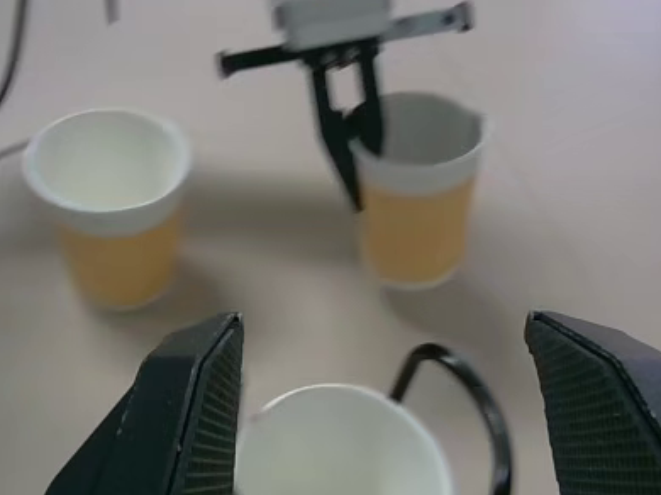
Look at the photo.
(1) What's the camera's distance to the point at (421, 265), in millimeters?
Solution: about 358 mm
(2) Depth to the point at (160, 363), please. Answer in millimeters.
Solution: about 79 mm
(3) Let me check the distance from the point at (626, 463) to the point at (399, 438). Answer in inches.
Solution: about 6.8 in
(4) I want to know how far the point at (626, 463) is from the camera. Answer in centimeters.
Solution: about 7.3 cm
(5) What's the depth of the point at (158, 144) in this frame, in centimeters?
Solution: about 33.4 cm
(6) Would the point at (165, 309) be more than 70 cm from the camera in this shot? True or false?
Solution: false
